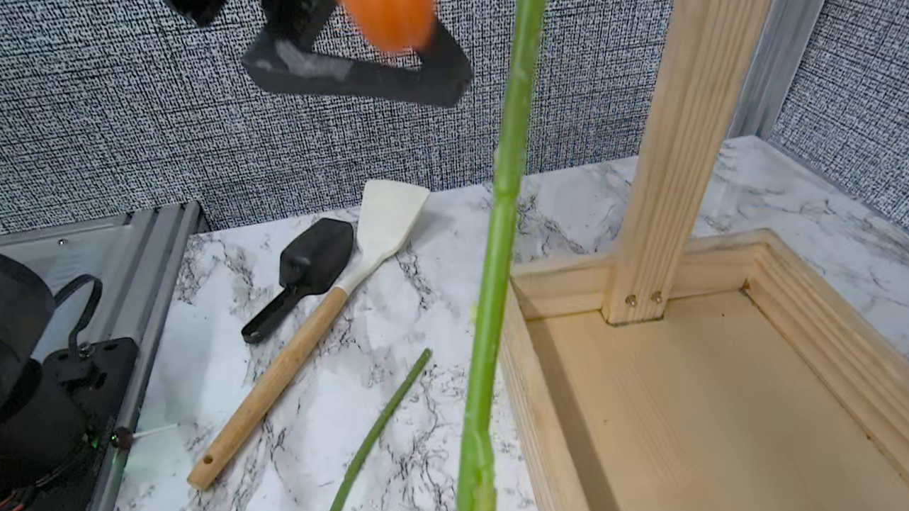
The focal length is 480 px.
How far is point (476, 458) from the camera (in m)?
0.087
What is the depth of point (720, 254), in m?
0.390
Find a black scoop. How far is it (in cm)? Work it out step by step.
Position in the image: (313, 261)
Opposite edges: (246, 342), (345, 222)
Size in the image = √((345 - 246)² + (342 - 222)²) = 156 px
Physical size ≈ 14.6 cm
Depth = focal length × physical size / size in the image = 480 × 14.6 / 156 = 44.9 cm
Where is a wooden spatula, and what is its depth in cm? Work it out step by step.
Position in the image: (393, 200)
Opposite edges: (247, 439), (403, 183)
Size in the image = √((403 - 247)² + (439 - 183)²) = 300 px
Physical size ≈ 27.6 cm
Depth = focal length × physical size / size in the image = 480 × 27.6 / 300 = 44.2 cm
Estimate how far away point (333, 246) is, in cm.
45.6
